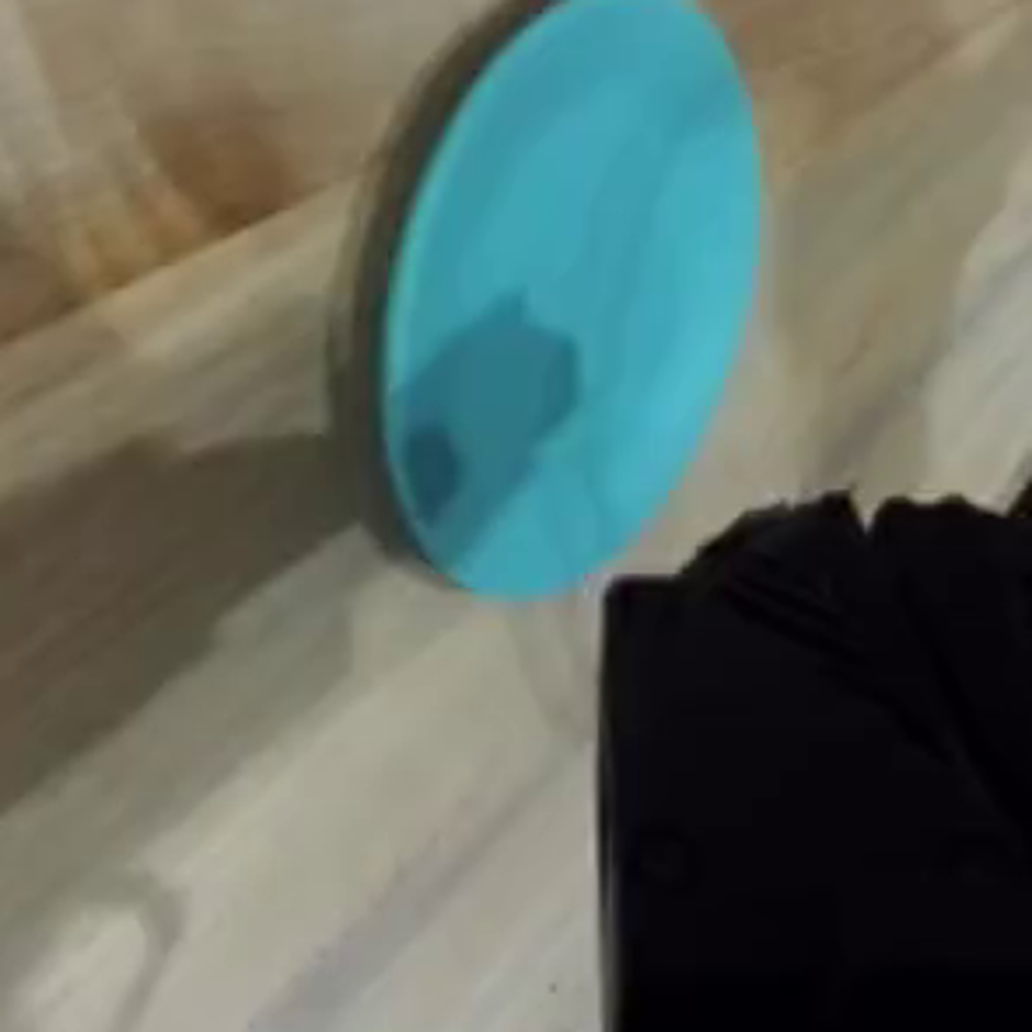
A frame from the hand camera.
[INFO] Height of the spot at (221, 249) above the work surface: 0 centimetres
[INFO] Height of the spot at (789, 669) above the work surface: 9 centimetres
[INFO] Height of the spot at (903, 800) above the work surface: 11 centimetres
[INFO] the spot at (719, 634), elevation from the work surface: 9 centimetres
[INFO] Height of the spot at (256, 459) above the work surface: 0 centimetres
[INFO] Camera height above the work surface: 13 centimetres
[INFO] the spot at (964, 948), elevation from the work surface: 12 centimetres
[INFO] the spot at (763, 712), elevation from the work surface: 9 centimetres
